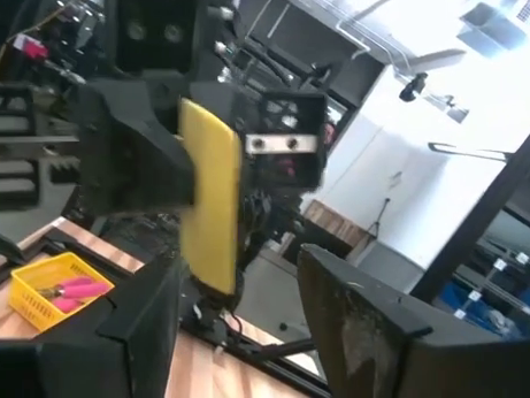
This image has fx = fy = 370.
Q1. quick one: wrist camera frame, up or down for the fingers to point at the yellow block @ <212, 143>
Reply in plain English.
A1. Up, toward the yellow block @ <212, 143>.

Q2. how far sideways is the yellow block @ <212, 143> from the tool tip
Reply in plain English.
A2. I'd say 1.0 cm left.

Q3. What's the approach distance from the fingertips to the yellow block @ <212, 143>? Reply in plain English.
A3. About 1.1 cm.

